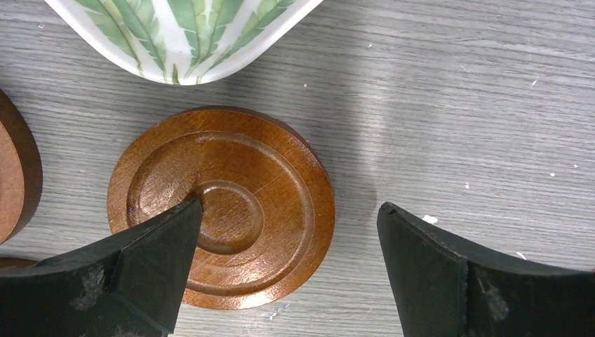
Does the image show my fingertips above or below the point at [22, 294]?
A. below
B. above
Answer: B
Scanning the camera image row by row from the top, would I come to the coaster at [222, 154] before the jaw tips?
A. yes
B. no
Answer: A
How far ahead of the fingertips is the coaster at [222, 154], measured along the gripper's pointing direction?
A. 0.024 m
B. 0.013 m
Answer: B
